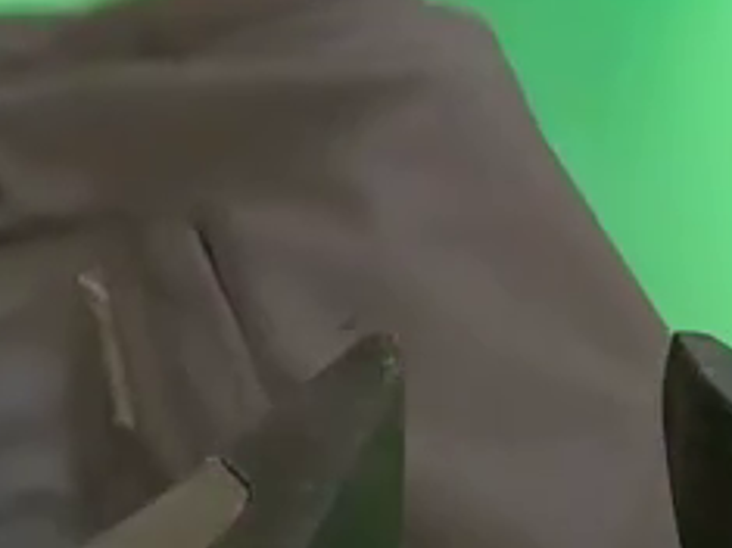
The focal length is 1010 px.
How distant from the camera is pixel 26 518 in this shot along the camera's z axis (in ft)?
0.603

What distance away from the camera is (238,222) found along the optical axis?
212 millimetres

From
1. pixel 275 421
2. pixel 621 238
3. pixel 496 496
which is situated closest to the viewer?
pixel 275 421

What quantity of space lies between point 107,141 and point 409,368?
3.52 inches

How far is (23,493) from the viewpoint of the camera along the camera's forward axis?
187 mm

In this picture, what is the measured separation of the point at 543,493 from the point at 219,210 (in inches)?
3.52

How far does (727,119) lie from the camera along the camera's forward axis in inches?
12.13

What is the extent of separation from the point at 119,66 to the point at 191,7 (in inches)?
0.93

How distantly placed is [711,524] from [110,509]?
12.8 cm

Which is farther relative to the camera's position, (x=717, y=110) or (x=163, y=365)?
(x=717, y=110)

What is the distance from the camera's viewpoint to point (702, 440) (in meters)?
0.088

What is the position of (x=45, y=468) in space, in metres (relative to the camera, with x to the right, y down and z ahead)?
(-0.059, 0.036, 0.192)

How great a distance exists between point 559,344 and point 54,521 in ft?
0.323

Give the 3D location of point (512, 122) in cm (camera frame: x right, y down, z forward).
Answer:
(3.4, -3.5, 22.8)

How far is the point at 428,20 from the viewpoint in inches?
9.63

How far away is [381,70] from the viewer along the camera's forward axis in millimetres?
225

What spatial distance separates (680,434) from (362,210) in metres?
0.122

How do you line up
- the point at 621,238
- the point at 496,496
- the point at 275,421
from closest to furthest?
the point at 275,421 < the point at 496,496 < the point at 621,238

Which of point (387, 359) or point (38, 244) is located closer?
point (387, 359)

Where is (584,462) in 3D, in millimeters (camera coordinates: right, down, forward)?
(39, 33, 181)

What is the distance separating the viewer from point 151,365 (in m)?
0.201

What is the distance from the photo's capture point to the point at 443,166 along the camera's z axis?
0.704ft

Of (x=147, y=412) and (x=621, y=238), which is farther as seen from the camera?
(x=621, y=238)
